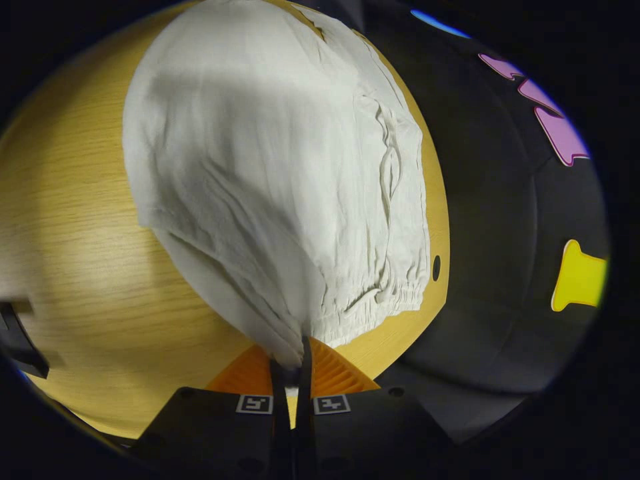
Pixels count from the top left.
More than 4 inches between the camera and the spot at (343, 236)?
yes
More than 9 inches between the camera and the spot at (295, 252)?
no
More than 2 inches between the camera and the spot at (179, 351)?
yes
